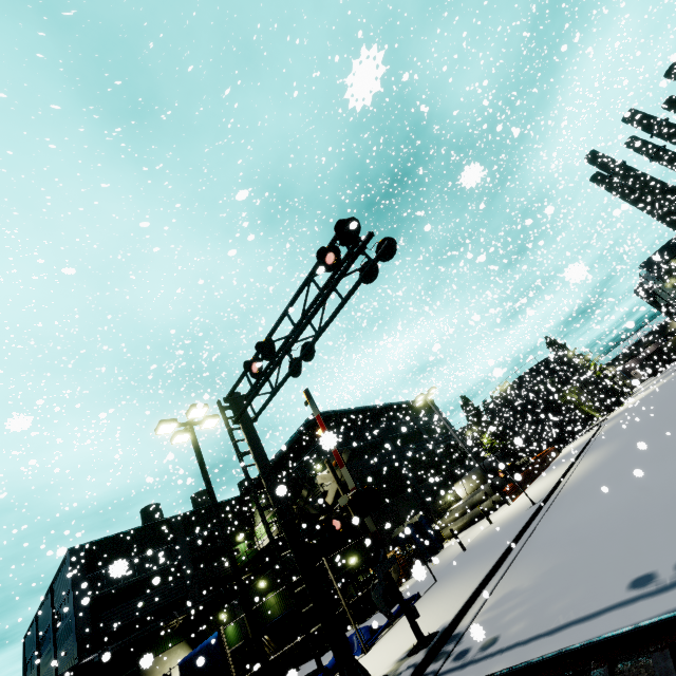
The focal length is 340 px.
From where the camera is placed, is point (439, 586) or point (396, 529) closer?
point (439, 586)

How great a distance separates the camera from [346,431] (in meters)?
34.2

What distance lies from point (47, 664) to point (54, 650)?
4519 millimetres

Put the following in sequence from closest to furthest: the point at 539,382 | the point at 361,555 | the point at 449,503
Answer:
1. the point at 361,555
2. the point at 449,503
3. the point at 539,382

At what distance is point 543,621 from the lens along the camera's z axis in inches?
253

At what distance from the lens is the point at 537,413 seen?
57.3 metres

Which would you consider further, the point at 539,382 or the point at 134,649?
the point at 539,382

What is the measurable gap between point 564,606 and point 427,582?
44.5 feet

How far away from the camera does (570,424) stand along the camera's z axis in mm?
54281

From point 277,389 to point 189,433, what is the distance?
16.6 feet

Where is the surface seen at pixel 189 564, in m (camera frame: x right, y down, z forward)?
(-14.03, 21.42, 31.95)

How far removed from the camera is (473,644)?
745 centimetres

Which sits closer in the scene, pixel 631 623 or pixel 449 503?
pixel 631 623

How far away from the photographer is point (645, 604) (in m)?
4.97

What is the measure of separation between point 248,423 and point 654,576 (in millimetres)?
10265

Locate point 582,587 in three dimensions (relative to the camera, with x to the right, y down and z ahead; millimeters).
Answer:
(4830, 4934, 6676)

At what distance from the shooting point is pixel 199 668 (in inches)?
511

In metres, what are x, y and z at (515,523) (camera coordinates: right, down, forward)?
(8.42, 8.77, 15.99)

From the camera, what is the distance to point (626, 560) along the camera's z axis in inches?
259

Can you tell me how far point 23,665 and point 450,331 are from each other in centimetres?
5857

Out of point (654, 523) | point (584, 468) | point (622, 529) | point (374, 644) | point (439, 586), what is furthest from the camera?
point (584, 468)

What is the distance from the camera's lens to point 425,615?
11070mm

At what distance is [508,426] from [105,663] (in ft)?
202
